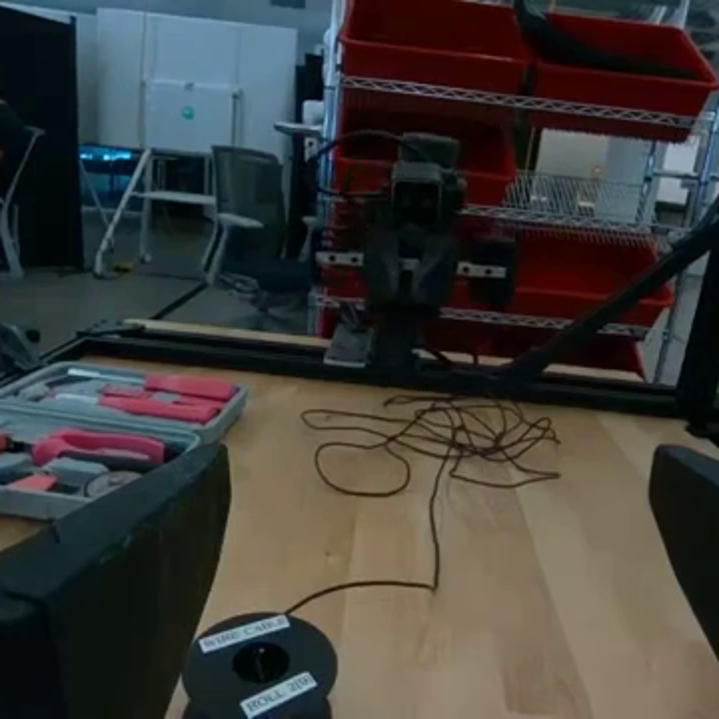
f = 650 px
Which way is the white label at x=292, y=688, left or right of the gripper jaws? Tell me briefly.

To grasp the white label at x=292, y=688, the jaws have to slide left.

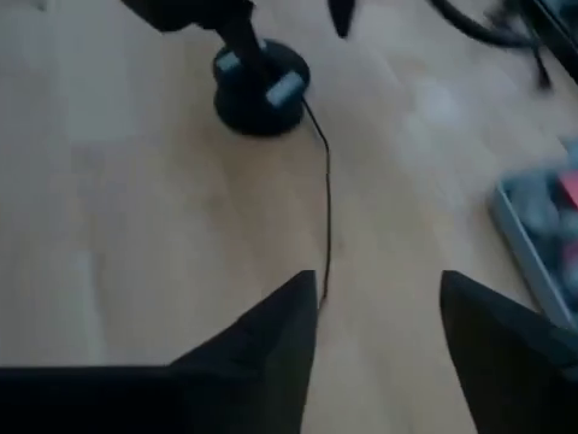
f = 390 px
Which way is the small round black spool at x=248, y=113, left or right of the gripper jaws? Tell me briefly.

To grasp the small round black spool at x=248, y=113, the jaws have to slide left.

